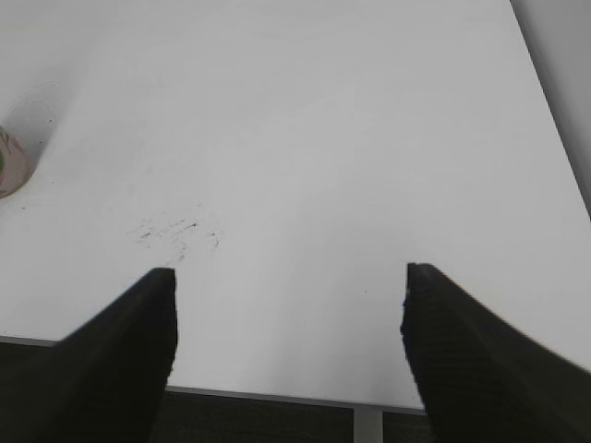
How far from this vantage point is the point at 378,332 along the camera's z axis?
35.8 cm

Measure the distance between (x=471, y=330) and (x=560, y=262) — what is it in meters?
0.368

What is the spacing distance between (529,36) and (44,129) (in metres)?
0.621

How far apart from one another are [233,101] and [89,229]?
0.207m

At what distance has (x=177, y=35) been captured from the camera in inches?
22.98

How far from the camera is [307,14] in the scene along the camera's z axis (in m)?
0.615

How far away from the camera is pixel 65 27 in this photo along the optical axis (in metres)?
0.590

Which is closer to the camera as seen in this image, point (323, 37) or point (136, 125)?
point (136, 125)

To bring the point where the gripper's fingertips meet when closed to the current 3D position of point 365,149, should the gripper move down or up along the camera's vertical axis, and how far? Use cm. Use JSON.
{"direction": "up", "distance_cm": 8.2}

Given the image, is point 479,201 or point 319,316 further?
point 479,201

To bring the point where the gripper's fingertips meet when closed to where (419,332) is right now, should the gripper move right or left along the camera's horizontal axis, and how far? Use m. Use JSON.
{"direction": "right", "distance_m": 0.030}

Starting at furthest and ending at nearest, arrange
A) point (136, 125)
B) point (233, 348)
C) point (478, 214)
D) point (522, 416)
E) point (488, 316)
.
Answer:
1. point (136, 125)
2. point (478, 214)
3. point (233, 348)
4. point (488, 316)
5. point (522, 416)

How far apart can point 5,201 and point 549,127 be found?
55.6 centimetres

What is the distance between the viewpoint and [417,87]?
530 millimetres

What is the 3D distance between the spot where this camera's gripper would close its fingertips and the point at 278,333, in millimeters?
248

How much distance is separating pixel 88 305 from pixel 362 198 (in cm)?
25.6

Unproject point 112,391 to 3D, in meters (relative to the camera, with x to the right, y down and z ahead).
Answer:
(-0.033, 0.033, 0.081)

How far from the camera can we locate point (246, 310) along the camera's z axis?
0.367m

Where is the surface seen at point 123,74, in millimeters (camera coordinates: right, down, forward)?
(-206, -153, 538)

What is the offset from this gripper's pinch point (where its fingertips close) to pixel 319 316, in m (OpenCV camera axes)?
(0.018, 0.065, 0.244)

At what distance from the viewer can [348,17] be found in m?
0.613

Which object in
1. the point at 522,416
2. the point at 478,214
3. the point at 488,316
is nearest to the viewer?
the point at 522,416

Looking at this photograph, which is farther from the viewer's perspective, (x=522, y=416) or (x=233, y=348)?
(x=233, y=348)

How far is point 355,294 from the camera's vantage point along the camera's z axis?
0.376 m

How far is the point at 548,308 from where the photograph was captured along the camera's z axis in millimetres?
372

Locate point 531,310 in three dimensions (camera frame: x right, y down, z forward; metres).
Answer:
(0.189, 0.086, 0.371)

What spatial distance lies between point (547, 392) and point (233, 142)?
0.432 meters
